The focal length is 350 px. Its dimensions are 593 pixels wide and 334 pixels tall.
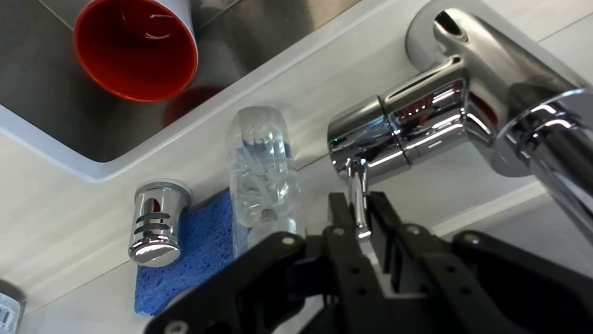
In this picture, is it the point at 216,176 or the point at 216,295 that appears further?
the point at 216,176

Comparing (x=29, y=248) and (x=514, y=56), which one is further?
(x=29, y=248)

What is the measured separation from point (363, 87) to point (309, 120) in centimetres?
4.6

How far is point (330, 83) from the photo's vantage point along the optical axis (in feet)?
0.810

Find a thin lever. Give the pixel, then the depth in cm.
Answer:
(358, 190), 17.2 cm

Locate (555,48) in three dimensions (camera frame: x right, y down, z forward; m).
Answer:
(0.179, -0.082, 0.247)

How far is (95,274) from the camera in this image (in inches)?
14.20

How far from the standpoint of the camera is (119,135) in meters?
0.314

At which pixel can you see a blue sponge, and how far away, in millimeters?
(196,255), 270 millimeters

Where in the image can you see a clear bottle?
(264, 173)

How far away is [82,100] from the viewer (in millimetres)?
315

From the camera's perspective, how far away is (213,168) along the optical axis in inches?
11.23

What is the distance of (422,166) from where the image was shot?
9.66 inches

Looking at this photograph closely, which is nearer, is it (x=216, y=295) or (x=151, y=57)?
(x=216, y=295)

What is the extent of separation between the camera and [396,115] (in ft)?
0.629

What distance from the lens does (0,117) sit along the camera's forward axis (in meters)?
0.234

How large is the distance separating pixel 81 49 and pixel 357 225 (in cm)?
24.4

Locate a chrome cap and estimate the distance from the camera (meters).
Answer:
(159, 221), 0.264 meters

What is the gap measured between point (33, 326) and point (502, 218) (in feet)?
1.486

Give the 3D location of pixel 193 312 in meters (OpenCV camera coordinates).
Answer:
(-0.026, 0.036, 0.088)

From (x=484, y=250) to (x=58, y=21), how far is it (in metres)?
0.411
